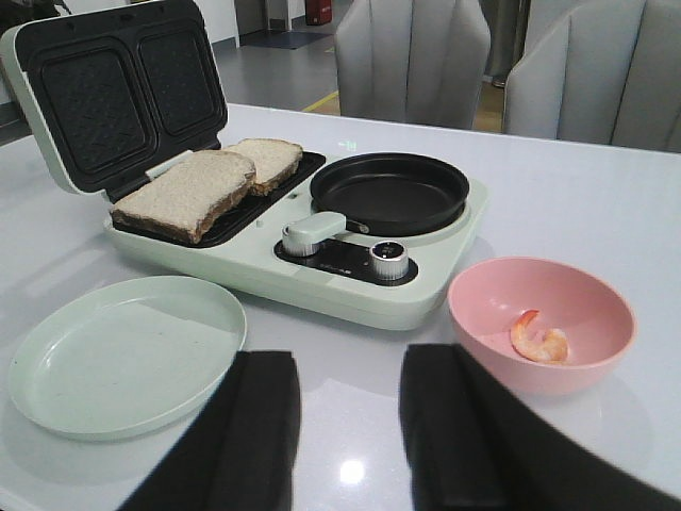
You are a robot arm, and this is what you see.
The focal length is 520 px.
width across the pink bowl at <487, 295>: 127 millimetres
the shrimp at <551, 350> observed depth: 418 millimetres
